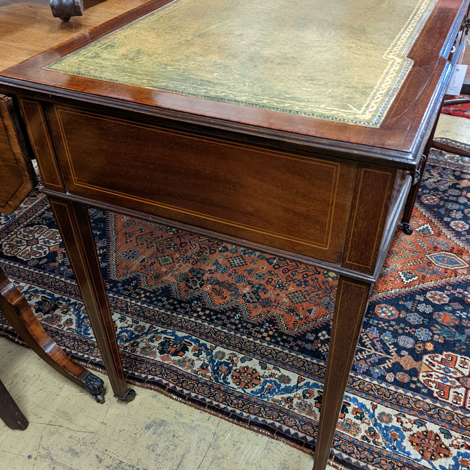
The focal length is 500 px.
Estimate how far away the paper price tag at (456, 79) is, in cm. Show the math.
Edges: (462, 64), (451, 95)
Physical size ≈ 8.5 cm
Size in the image = √((462 - 451)² + (95 - 64)²) = 33 px
Distance = focal length × physical size / size in the image = 500 × 8.5 / 33 = 128.8 cm
